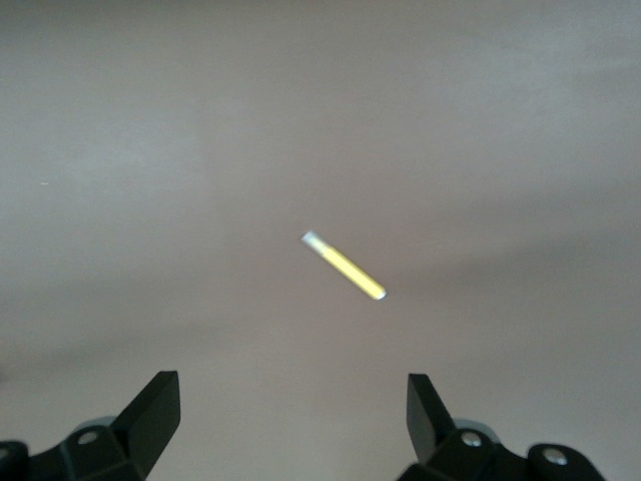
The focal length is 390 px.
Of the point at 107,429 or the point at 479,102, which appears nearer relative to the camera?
the point at 107,429

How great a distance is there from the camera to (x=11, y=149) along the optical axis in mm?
494

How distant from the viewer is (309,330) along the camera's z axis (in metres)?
0.54

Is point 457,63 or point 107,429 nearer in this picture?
point 107,429

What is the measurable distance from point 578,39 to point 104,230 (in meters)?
0.64

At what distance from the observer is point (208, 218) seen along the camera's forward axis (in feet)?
1.67

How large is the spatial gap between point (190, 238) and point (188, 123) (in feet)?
0.48

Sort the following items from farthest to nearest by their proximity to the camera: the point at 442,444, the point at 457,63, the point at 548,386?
the point at 548,386 → the point at 457,63 → the point at 442,444

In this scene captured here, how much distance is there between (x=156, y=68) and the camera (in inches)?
18.53

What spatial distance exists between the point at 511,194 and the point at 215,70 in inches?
15.78

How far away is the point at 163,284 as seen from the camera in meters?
0.53

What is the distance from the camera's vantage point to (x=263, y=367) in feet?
1.80

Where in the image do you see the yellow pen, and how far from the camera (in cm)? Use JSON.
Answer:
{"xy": [351, 270], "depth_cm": 51.3}

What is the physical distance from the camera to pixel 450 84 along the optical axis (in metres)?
0.47

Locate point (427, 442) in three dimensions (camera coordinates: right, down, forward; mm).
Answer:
(33, 63, 120)

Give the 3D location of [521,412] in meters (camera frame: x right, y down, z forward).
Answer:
(0.287, 0.246, 0.555)

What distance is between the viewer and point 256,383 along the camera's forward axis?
554 millimetres

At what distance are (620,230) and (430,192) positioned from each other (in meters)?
0.26
